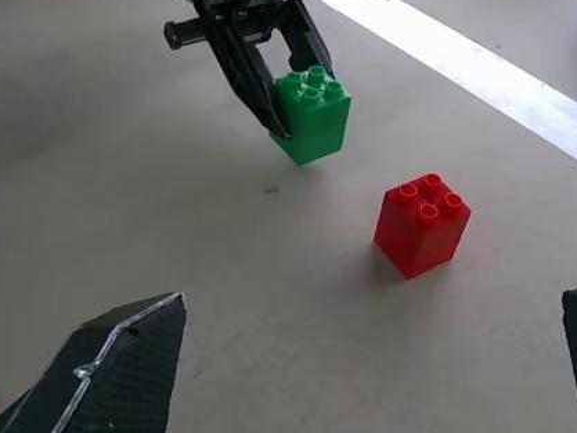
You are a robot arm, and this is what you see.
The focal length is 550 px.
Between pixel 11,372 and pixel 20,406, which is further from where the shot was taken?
pixel 11,372
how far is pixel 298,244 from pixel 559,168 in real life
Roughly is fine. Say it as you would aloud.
seventeen centimetres
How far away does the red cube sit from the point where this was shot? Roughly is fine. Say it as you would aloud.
twenty-four centimetres
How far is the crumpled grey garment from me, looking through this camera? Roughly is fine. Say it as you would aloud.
no crumpled grey garment in view
